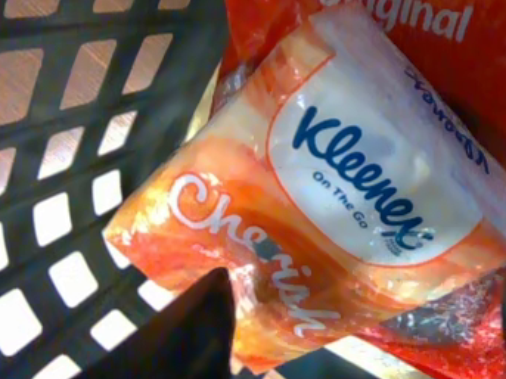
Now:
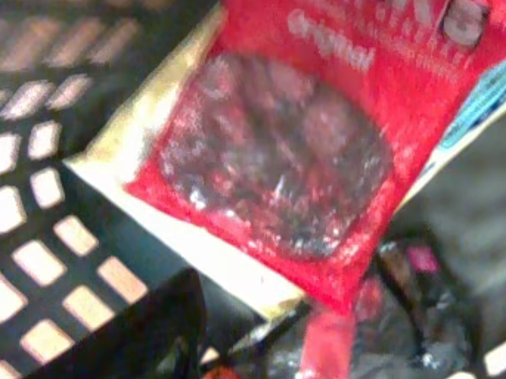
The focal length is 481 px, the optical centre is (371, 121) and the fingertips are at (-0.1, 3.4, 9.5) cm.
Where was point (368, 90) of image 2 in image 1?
[473, 75]
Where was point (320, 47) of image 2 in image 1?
[377, 20]
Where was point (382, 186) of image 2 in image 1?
out of view
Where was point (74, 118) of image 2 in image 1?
[139, 161]
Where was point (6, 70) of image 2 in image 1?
[11, 125]
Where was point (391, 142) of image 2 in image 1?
out of view
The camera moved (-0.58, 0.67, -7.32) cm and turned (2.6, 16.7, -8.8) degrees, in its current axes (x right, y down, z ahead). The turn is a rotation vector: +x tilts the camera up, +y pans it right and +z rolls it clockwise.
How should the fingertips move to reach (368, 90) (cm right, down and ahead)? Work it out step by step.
Match in image 1: (473, 75)
Lens distortion: small
Without the rotation = (473, 75) rotated by (-2.6, -16.7, 8.8) degrees = (336, 103)
Parallax in x = 336 − 368 = -32 px
Pixels from centre = 336 − 371 = -35 px
Depth = (focal length × move right − pixels from centre × move ahead) ÷ parallax = (481 × (-0.58) − (-35) × (-7.32)) ÷ (-32) = (-278.98 − 256.2) ÷ (-32) = -535.18 ÷ (-32) = 16.7 cm
Right of the camera = (x − centre x) × depth ÷ focal length = (368 − 371) × 16.7 ÷ 481 = -0.1 cm
Down from the camera = (y − centre y) × depth ÷ focal length = (90 − 121) × 16.7 ÷ 481 = -1.1 cm
From the fingertips = (right, down, depth) − fingertips = (-0.1, -1.1, 16.7) − (-0.1, 3.4, 9.5) = (0.0, -4.5, 7.2) cm
Between the fingers? no
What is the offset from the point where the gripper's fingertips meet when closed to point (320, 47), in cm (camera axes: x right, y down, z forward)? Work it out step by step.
Match in image 1: (377, 20)
Lens distortion: small
Without the rotation = (377, 20) rotated by (-2.6, -16.7, 8.8) degrees = (249, 31)
Parallax in x = 249 − 320 = -71 px
Pixels from centre = 249 − 371 = -122 px
Depth = (focal length × move right − pixels from centre × move ahead) ÷ parallax = (481 × (-0.58) − (-122) × (-7.32)) ÷ (-71) = (-278.98 − 893.04) ÷ (-71) = -1172.02 ÷ (-71) = 16.5 cm
Right of the camera = (x − centre x) × depth ÷ focal length = (320 − 371) × 16.5 ÷ 481 = -1.7 cm
Down from the camera = (y − centre y) × depth ÷ focal length = (47 − 121) × 16.5 ÷ 481 = -2.5 cm
From the fingertips = (right, down, depth) − fingertips = (-1.7, -2.5, 16.5) − (-0.1, 3.4, 9.5) = (-1.6, -5.9, 7.0) cm
Between the fingers? no
